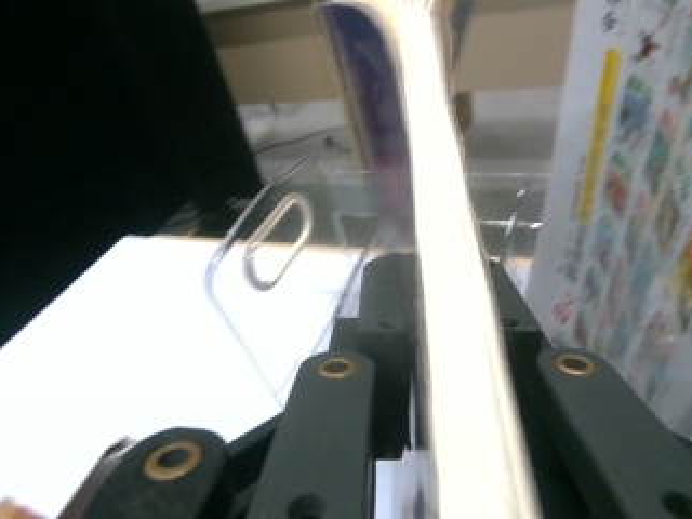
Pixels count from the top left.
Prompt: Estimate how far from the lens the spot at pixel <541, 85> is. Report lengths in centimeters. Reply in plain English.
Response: Depth: 141.5 centimetres.

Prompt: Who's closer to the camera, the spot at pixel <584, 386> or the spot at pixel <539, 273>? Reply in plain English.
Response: It's the spot at pixel <584, 386>.

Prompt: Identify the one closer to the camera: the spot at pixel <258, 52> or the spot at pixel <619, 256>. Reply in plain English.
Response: Should be the spot at pixel <619, 256>.

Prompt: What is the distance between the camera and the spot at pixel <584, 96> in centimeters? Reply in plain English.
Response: Roughly 22.1 centimetres.

